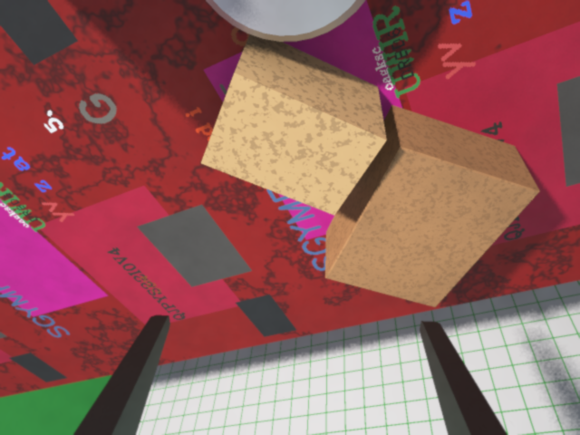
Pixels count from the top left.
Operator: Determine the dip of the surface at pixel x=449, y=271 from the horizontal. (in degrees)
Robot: 0
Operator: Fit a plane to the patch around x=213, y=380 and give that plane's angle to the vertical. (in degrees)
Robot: 0
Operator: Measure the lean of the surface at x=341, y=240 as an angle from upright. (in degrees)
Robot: 1
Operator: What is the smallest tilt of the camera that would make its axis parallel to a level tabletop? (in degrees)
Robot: 48
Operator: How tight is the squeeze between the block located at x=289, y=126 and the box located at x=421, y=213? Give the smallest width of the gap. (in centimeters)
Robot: 1.2
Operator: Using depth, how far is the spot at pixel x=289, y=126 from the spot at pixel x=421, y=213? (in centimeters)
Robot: 9.3
